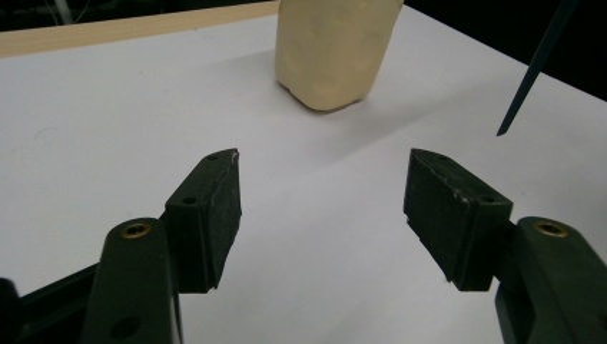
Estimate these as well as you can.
distance camera the cup located at (332, 49)
Tell me briefly.
The cup located at (332, 49) sits about 24.8 cm away.
I want the depth gap: how far behind point (468, 274) is point (185, 23)? Tell me briefly.
Depth difference is 34.9 cm.
Need to know how much deeper point (109, 91) is than point (420, 156). Tell me briefly.
It's 18.1 cm farther away.
Please tell me the depth of point (73, 220) as seen from the camera. Tell me briefly.
Maybe 18.7 cm.
Answer this for the image: point (282, 155) closer to the camera than point (189, 252)?
no
